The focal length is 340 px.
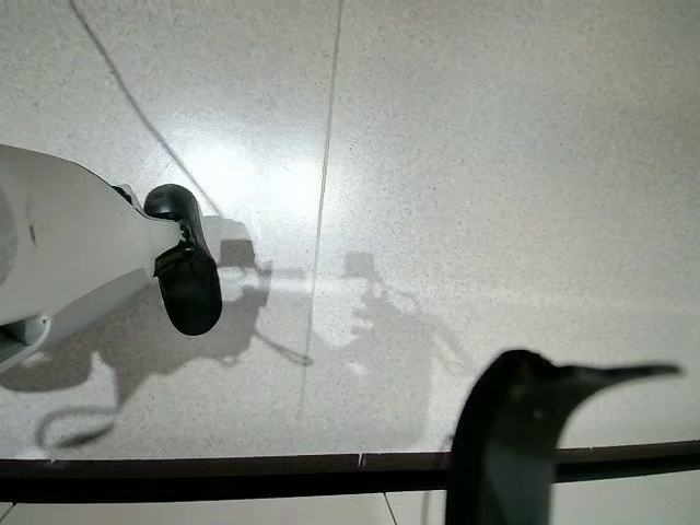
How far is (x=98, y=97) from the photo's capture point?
255 mm

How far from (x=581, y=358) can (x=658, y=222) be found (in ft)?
0.441

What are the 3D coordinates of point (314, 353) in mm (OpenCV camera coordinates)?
(-10, 90, 278)

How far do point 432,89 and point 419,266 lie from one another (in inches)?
5.63

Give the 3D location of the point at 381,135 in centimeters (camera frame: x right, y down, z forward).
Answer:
(4.4, -8.7, 27.7)

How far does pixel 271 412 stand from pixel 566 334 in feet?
0.838

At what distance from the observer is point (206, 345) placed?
0.881 ft

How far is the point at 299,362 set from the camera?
0.909ft

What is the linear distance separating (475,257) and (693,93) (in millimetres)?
238

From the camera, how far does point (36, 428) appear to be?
26.0cm

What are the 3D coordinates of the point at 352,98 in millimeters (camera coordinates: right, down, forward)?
(21, -114, 273)

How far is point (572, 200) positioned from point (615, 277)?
0.077m

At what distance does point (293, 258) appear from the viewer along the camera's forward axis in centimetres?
27.3

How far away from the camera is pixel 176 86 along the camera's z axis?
10.21 inches

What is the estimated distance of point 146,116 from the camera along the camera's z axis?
10.16 inches

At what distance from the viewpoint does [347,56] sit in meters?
0.271

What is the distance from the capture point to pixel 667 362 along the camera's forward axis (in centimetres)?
31.2

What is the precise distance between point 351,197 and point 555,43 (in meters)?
0.208
